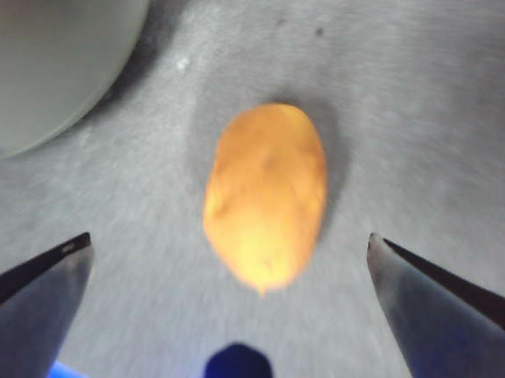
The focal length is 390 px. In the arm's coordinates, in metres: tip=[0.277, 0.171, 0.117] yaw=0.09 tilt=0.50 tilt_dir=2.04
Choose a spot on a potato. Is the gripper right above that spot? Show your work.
Potato: at (266, 195)
Going straight down, the gripper lands at: (252, 232)
Error right in the picture ≈ 0.006 m
Error up in the picture ≈ 0.017 m
Picture right, in the arm's axes = (cos(yaw), sin(yaw)) = (cos(0.09), sin(0.09)) = (0.996, 0.090)
Picture up, in the arm's axes = (-sin(yaw), cos(yaw)) = (-0.090, 0.996)
Move = error right × picture right + error up × picture up = 0.006 × (0.996, 0.090) + 0.017 × (-0.090, 0.996) = (0.004, 0.017) m
Goal = tip + move = (0.277, 0.171) + (0.004, 0.017) = (0.281, 0.188) m
Distance to move = √(0.004² + 0.017²) = 0.017 m
Lined up (within 0.02 m)? 0.017 < 0.02, so yes
